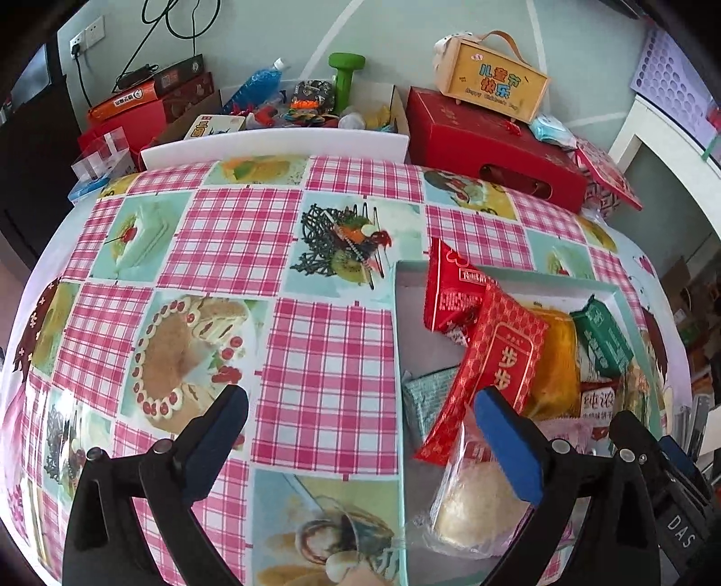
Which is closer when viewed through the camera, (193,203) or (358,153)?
(193,203)

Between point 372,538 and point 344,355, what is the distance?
132 millimetres

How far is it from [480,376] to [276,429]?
13.2cm

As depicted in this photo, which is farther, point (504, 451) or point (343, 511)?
point (343, 511)

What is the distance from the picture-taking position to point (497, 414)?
8.7 centimetres

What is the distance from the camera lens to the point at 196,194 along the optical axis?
9.86 inches

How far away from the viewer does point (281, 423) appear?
0.17 metres

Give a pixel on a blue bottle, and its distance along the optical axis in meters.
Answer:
[256, 85], 0.390 meters

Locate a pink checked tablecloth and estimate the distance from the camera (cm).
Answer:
(225, 235), 23.7 cm

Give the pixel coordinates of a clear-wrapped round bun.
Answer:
[477, 504]

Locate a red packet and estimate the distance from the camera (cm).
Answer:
[500,360], 14.8 cm

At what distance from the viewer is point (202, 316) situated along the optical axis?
19.8 cm

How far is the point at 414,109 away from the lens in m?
0.42

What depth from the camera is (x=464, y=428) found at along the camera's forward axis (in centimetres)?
11.2

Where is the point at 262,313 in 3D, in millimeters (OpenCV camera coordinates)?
(-74, 2, 204)

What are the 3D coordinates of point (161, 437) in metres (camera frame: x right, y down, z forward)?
(-0.144, 0.092, 0.147)

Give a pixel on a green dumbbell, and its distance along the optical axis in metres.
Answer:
(344,75), 0.405 metres

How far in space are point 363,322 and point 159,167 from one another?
400 mm

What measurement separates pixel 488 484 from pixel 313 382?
12.8 cm

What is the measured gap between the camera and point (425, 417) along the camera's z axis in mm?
152

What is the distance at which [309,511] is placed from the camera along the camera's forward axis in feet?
0.46
